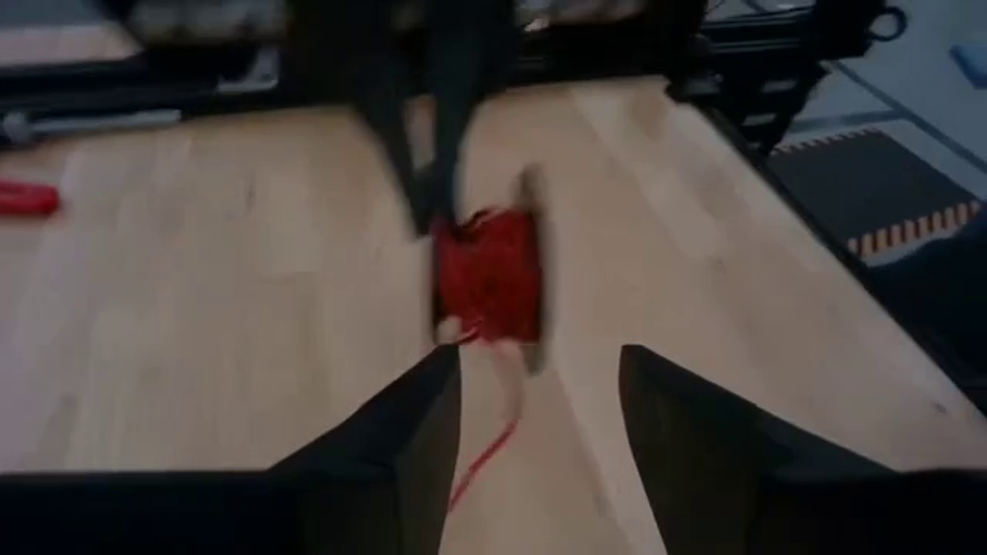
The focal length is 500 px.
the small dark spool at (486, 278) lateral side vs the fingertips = left
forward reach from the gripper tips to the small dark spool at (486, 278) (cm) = 4
